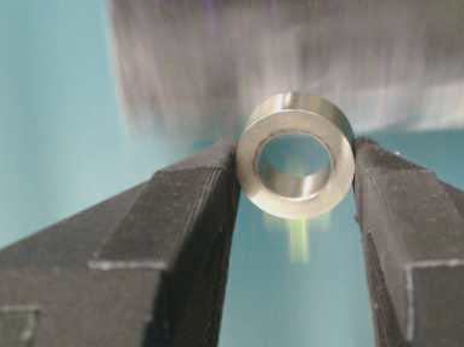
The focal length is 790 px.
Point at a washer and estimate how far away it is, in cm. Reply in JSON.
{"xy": [287, 195], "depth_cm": 15.2}
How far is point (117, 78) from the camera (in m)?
0.21
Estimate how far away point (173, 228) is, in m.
0.10
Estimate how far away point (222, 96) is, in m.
0.21
